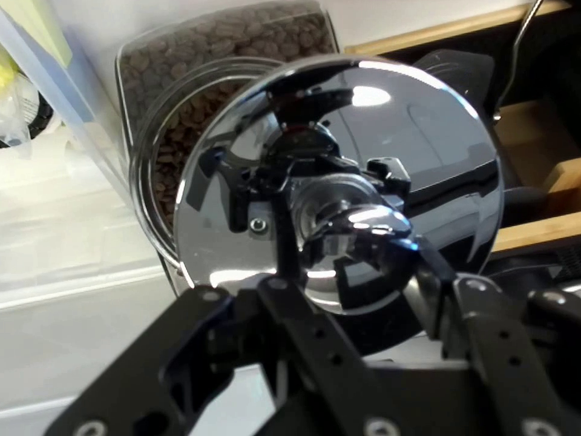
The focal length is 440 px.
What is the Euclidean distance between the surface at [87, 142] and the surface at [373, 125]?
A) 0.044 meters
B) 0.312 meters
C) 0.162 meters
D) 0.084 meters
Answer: C)
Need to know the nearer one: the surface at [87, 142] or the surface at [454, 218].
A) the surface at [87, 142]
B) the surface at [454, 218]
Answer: B)
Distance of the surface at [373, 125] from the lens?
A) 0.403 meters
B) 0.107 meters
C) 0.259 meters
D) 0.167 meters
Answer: D)
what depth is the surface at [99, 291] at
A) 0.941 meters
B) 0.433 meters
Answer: B)
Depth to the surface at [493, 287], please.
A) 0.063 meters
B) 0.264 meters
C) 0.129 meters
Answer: C)
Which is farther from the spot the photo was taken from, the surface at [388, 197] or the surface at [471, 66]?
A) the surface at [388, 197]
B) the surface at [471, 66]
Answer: B)
